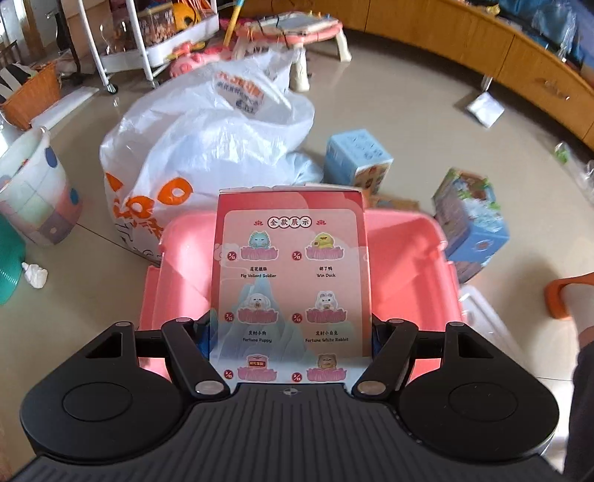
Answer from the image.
The distance between the lens and pixel (x=293, y=311) is 0.109 metres.
Of pixel (x=418, y=276) and pixel (x=253, y=34), the one farther from the camera is pixel (x=253, y=34).
Of pixel (x=262, y=177) and pixel (x=464, y=298), the one with the larger depth is pixel (x=464, y=298).
Between pixel (x=464, y=298) and pixel (x=262, y=177), the distance is 0.340 metres.
The camera is separated from pixel (x=433, y=173) by 0.510 metres.
Pixel (x=423, y=199) appears at a camera distance of 0.471 metres.
